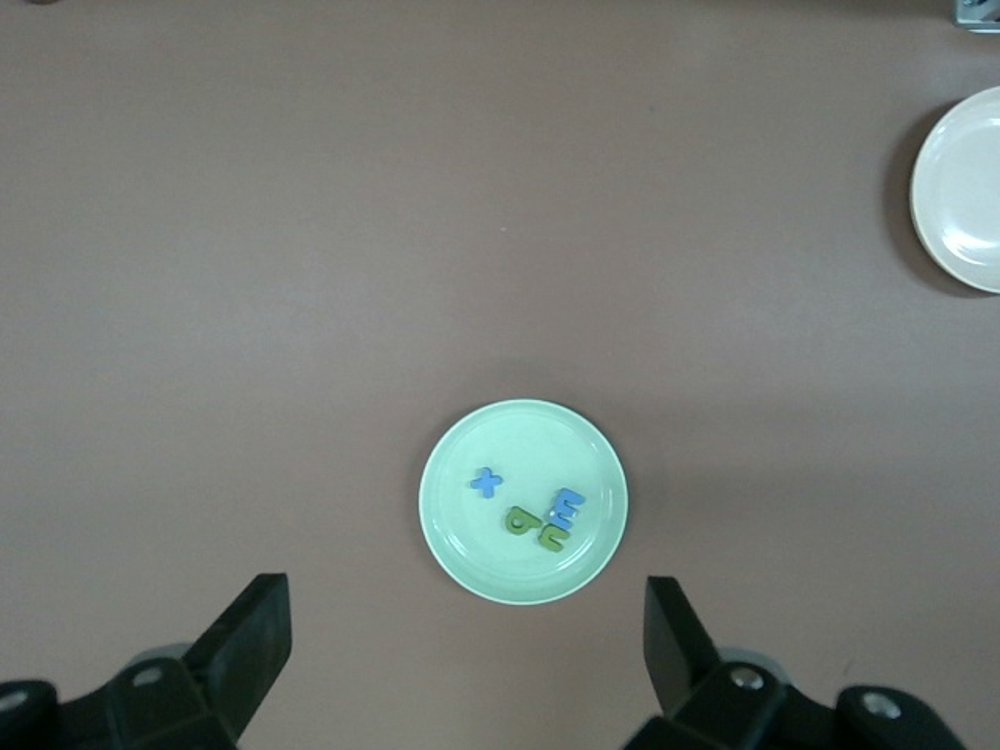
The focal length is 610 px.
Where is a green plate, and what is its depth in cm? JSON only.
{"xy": [453, 547], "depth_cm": 59.7}
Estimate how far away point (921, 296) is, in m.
0.60
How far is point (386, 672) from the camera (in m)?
0.61
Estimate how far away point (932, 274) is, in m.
0.60
